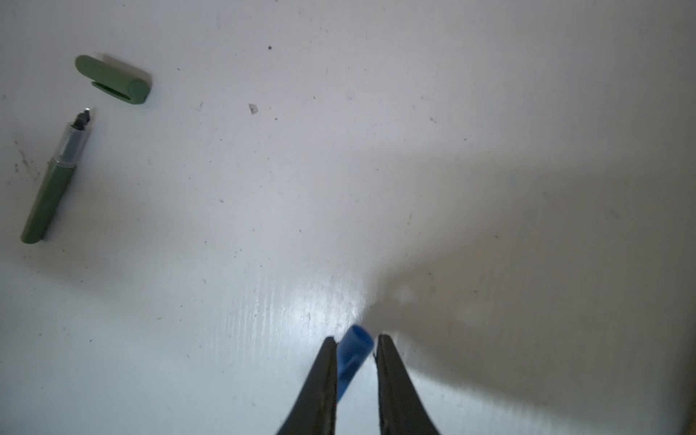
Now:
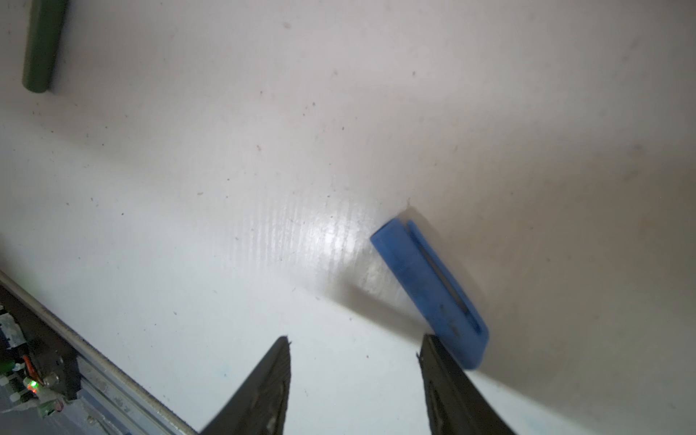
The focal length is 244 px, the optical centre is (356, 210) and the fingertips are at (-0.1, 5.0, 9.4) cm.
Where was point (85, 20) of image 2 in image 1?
[82, 191]
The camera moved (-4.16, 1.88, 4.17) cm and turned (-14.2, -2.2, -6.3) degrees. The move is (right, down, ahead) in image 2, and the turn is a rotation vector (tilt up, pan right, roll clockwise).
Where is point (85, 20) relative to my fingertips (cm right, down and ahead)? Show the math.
Same point in image 1: (82, 191)
Lens distortion: small, but non-square pixels can throw off triangulation
Estimated depth ≈ 13.3 cm
Right of the camera ≈ -14.8 cm
Down from the camera ≈ -9.7 cm
From the fingertips = (right, down, depth) - fingertips = (-14.8, -9.7, 13.3) - (-0.1, 5.0, 9.4) = (-14.7, -14.7, 3.9) cm
Is that point where the fingertips would close? no
